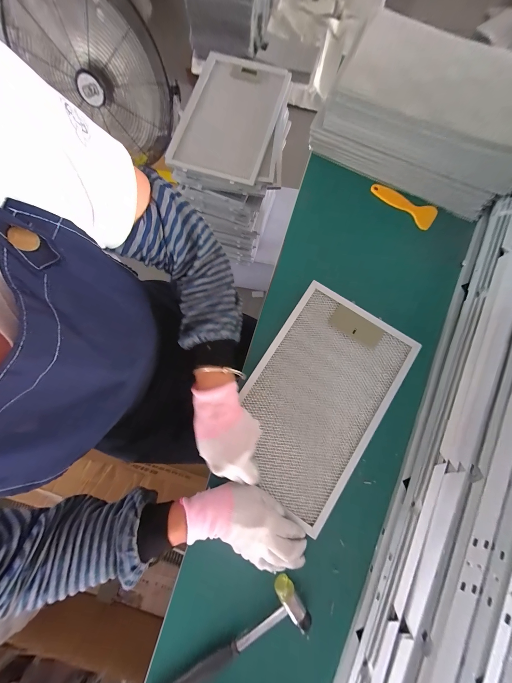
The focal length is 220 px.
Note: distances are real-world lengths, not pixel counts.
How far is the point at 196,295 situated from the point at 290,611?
17.11 inches

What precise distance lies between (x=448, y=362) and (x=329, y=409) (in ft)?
0.695

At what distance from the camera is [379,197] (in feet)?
1.424

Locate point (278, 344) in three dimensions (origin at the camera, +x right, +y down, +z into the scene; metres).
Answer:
(0.037, 0.005, 0.375)

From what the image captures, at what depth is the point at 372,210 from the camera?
18.51 inches

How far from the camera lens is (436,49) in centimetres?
38.0

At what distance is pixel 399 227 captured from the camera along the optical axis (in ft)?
1.570

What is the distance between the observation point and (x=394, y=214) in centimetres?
45.8

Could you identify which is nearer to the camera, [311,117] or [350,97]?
[350,97]

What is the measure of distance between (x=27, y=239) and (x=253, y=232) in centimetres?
71.7

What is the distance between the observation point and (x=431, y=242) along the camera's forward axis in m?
0.473

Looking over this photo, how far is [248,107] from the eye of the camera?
0.657m

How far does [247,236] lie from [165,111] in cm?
59.8

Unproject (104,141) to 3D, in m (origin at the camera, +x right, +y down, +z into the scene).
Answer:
(-0.128, -0.170, 0.189)

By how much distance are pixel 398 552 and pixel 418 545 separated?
1.19 inches

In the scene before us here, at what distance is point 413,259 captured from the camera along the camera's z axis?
520mm

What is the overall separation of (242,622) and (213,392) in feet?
1.057

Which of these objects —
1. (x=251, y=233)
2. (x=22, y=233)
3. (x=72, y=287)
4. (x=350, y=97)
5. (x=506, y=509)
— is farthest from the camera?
(x=251, y=233)

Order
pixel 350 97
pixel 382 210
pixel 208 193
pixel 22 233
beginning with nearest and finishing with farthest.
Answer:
pixel 22 233 → pixel 350 97 → pixel 382 210 → pixel 208 193

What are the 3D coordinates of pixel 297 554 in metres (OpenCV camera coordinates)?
(0.056, 0.285, 0.298)

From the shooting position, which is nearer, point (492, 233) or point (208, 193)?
point (492, 233)

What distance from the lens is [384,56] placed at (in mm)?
400

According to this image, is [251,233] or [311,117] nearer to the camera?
[251,233]
